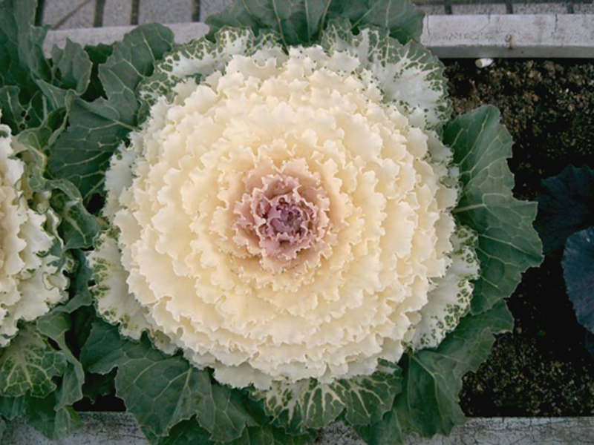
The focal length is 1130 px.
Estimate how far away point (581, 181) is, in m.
0.986
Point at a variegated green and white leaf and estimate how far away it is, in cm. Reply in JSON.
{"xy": [330, 400], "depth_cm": 80.8}
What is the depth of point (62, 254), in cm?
79.5
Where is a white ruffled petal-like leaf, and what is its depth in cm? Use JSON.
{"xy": [397, 72], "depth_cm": 82.6}
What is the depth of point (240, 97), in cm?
75.1
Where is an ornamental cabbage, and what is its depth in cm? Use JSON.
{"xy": [285, 222], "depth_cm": 72.8}
